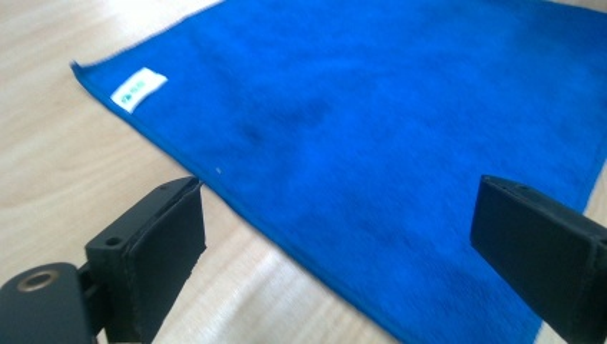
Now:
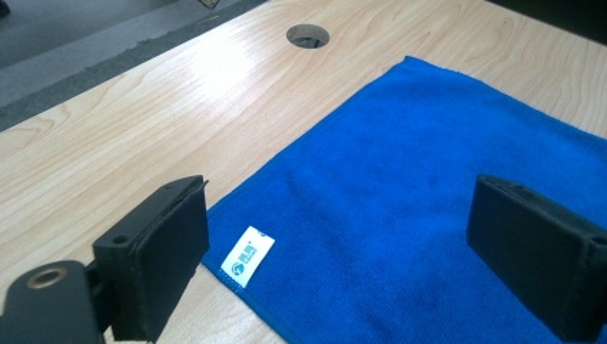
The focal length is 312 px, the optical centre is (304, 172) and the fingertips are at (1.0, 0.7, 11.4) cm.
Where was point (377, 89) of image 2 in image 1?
out of view
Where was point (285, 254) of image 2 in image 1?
[175, 87]
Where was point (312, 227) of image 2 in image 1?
[210, 69]
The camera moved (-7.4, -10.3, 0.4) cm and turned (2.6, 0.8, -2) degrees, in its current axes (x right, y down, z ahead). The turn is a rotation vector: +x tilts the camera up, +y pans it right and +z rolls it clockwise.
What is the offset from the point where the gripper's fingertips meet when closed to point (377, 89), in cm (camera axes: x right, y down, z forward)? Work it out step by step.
Same point in image 1: out of view, so can't triangulate
Depth by eye ≈ 30.3 cm
Right of the camera = (x - centre x) × depth / focal length = (377 - 304) × 30.3 / 312 = 7.1 cm
Down from the camera = (y - centre y) × depth / focal length = (89 - 172) × 30.3 / 312 = -8.1 cm
Offset = (right, down, depth) - fingertips = (7.1, -8.1, 30.3) - (1.0, 0.7, 11.4) = (6.1, -8.8, 18.9) cm
Would closing now pinch that exact spot? no
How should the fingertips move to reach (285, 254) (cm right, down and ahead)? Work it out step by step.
Same point in image 1: (175, 87)
Lens distortion: small
Corrected for the turn = (175, 87) rotated by (-2.6, -0.8, 2) degrees = (174, 97)
Shift in y = 97 - 254 = -157 px
Pixels from centre = 97 - 172 = -75 px
Depth = (focal length × move down - pixels from centre × move ahead) / shift = (312 × (-10.3) - (-75) × 0.4) / (-157) = (-3213.6 - (-30)) / (-157) = -3183.6 / (-157) = 20.3 cm
Right of the camera = (x - centre x) × depth / focal length = (285 - 304) × 20.3 / 312 = -1.2 cm
Down from the camera = (y - centre y) × depth / focal length = (254 - 172) × 20.3 / 312 = 5.3 cm
Offset = (right, down, depth) - fingertips = (-1.2, 5.3, 20.3) - (1.0, 0.7, 11.4) = (-2.2, 4.6, 8.9) cm
Would closing now pinch that exact spot? no
